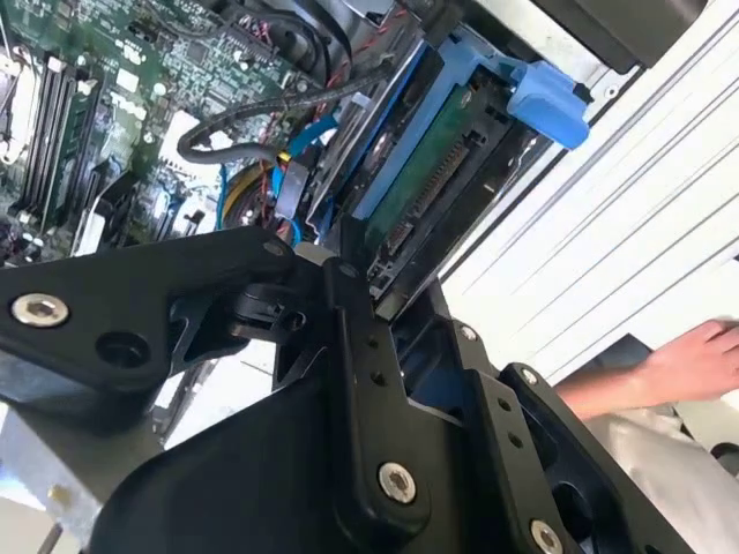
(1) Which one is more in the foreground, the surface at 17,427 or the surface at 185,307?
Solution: The surface at 17,427
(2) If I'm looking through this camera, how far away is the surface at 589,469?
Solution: 9.4 cm
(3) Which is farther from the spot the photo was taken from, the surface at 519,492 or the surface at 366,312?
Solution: The surface at 366,312
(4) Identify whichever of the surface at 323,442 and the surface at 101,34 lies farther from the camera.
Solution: The surface at 101,34
